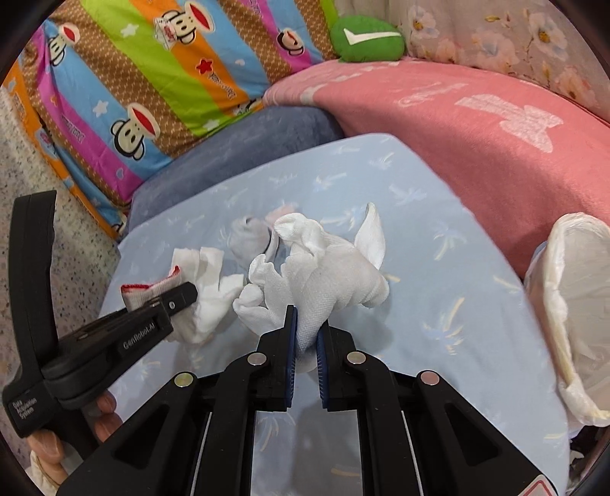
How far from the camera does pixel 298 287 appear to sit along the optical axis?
131 millimetres

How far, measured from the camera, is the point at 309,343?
0.356ft

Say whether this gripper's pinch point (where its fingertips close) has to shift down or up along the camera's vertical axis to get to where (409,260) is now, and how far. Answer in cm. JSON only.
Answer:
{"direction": "up", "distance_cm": 3.3}

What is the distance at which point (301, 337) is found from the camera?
0.109 metres

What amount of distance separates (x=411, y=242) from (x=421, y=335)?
0.100m

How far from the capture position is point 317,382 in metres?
0.173

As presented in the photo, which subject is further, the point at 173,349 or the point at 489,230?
the point at 489,230

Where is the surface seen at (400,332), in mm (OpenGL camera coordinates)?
(78, -63, -178)

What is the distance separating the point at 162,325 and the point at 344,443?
0.150 m

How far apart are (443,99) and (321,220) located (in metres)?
0.375

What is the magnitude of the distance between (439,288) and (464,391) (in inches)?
3.73

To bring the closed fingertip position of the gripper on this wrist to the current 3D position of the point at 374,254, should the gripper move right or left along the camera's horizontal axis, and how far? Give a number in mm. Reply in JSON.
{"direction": "right", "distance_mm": 46}

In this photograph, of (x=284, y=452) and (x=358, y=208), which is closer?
(x=284, y=452)

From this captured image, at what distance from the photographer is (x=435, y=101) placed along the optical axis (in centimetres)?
33.7

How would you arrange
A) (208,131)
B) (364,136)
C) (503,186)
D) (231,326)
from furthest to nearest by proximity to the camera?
1. (208,131)
2. (364,136)
3. (503,186)
4. (231,326)

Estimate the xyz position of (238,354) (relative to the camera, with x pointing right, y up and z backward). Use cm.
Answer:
(-6.7, -9.6, -21.1)

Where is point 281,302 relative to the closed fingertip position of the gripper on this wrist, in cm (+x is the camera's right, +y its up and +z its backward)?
(-1.6, 1.0, -0.6)

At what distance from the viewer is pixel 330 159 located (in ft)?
1.237

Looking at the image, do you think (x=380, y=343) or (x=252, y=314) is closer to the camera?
(x=252, y=314)

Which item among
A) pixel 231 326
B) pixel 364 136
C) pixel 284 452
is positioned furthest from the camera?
pixel 364 136

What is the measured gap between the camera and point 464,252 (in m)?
0.199

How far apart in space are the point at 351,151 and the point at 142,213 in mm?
576

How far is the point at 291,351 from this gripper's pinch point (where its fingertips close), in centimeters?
4.5

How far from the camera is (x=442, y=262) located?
20.2 cm

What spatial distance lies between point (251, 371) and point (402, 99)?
0.518 meters

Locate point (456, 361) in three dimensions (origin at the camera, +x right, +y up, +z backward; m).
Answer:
(0.117, -0.083, -0.145)

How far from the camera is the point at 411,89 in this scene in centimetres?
40.6
